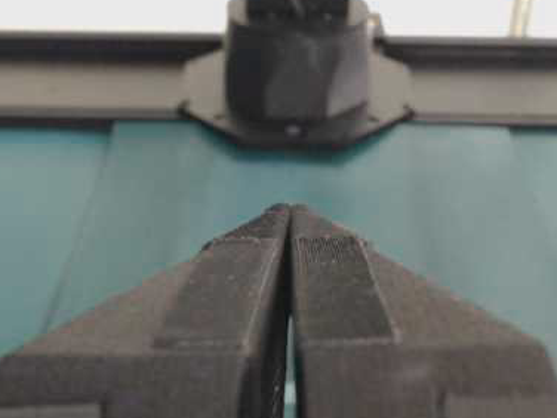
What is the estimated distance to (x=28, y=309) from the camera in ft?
1.64

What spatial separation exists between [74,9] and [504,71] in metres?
0.57

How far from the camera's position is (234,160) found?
2.072 ft

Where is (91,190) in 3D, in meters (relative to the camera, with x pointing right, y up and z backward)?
(-0.119, 0.012, -0.602)

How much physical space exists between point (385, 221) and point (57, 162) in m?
0.23

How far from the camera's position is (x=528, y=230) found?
0.56 m

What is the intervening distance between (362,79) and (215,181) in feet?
0.45

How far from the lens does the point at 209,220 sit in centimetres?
57.0

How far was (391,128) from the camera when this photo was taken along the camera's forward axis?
26.39 inches

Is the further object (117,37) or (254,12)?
(117,37)

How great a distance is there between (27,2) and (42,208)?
23.80 inches

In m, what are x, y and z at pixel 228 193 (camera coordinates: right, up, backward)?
(-0.031, 0.010, -0.597)

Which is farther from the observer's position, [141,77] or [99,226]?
[141,77]

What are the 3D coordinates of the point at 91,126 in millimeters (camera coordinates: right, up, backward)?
(-133, 58, -673)

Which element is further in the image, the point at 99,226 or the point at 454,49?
the point at 454,49

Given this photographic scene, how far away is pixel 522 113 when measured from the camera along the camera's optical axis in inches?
26.84

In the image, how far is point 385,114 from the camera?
66.7cm

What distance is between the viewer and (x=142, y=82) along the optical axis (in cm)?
73.7

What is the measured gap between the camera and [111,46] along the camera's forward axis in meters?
0.78

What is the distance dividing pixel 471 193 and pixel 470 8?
1.857ft

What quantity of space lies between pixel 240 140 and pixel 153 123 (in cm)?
7.4
